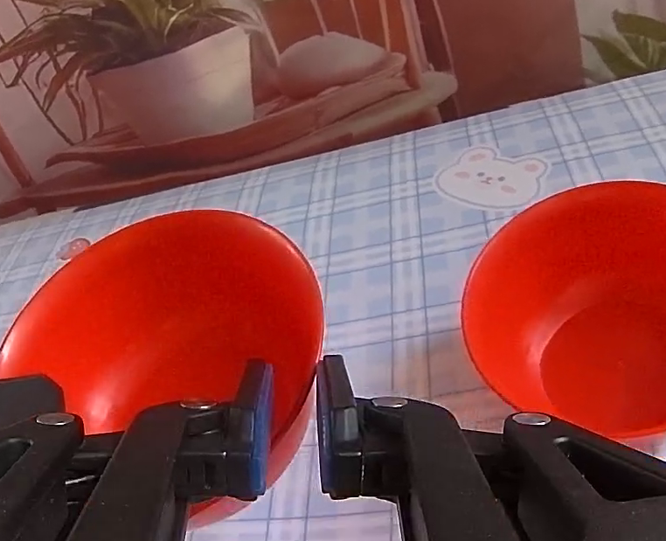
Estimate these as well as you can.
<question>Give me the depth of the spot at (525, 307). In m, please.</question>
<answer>Approx. 0.267m</answer>
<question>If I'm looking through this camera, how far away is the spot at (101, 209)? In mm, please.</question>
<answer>Approx. 494mm</answer>
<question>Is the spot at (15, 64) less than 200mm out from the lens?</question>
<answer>Nope</answer>
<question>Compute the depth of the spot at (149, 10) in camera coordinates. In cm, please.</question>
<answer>Approx. 47.4cm</answer>
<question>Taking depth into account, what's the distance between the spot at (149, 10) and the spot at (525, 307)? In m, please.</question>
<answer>Approx. 0.377m</answer>
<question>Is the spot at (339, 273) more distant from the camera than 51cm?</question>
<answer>Nope</answer>
